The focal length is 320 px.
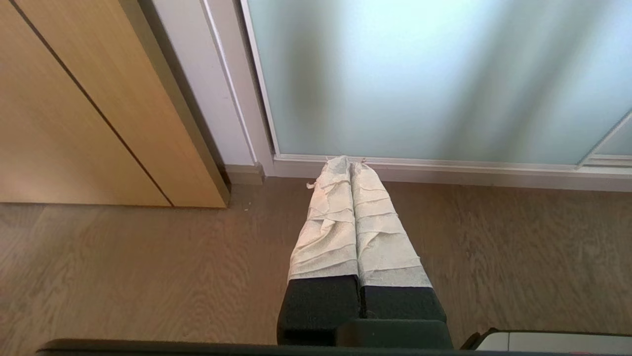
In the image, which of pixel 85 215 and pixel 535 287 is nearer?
pixel 535 287

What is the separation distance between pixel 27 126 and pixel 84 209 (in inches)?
13.92

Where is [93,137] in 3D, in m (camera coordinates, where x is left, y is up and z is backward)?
(0.475, 0.097, -0.671)

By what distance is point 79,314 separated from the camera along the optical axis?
768 mm

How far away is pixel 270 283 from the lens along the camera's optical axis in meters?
0.782

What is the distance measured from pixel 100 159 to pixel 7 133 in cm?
18.0

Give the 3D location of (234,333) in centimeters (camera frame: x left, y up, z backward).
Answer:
(18.7, -34.0, -71.8)

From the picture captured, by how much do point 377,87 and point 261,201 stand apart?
1.467ft

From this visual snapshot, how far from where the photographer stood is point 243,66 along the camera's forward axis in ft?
2.142

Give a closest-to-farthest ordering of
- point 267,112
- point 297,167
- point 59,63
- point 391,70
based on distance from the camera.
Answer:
point 59,63
point 391,70
point 267,112
point 297,167

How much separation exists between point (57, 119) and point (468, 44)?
81.9cm

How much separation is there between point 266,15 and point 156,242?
2.094ft

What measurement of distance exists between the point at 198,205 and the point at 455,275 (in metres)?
0.693

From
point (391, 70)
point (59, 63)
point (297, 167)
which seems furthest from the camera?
point (297, 167)

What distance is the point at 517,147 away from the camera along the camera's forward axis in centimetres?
82.9

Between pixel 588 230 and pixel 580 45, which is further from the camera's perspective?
pixel 588 230

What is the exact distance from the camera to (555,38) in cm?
57.9

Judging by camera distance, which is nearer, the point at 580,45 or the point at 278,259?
the point at 580,45

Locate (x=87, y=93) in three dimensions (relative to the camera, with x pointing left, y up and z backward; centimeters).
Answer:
(41.6, 16.2, -57.1)

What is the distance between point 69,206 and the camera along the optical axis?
945mm

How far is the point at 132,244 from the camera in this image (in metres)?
0.861

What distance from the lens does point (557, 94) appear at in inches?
26.80

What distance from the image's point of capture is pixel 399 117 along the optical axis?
2.519 feet
